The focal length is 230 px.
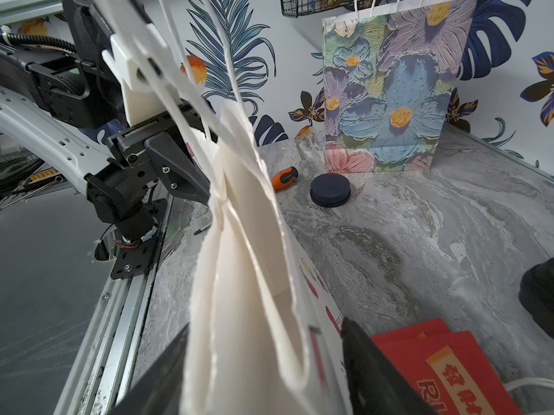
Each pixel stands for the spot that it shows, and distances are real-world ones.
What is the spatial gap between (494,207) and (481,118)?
28.8cm

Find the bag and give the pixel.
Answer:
(248, 287)

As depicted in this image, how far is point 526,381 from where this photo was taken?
0.24m

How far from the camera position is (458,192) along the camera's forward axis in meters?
0.45

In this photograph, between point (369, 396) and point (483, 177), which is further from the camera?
point (483, 177)

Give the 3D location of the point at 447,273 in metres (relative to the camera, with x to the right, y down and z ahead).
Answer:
(0.240, 0.086, 0.336)

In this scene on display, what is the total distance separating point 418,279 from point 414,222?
4.25 inches

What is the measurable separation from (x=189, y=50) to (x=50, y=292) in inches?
22.54

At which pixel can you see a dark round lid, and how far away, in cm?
[330,190], 47.2 cm

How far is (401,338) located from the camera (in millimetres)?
283

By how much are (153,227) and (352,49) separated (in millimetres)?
487

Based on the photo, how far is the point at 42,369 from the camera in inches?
12.67

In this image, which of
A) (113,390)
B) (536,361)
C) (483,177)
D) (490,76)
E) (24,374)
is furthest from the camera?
(490,76)

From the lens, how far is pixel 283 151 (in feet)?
2.16

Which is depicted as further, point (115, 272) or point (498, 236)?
point (115, 272)

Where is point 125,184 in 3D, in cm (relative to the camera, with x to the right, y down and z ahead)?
(-26.0, -3.7, 39.1)

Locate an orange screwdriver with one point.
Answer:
(286, 177)

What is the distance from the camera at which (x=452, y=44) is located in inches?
14.23

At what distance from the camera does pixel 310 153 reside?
0.63 meters

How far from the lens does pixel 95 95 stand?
0.813 feet
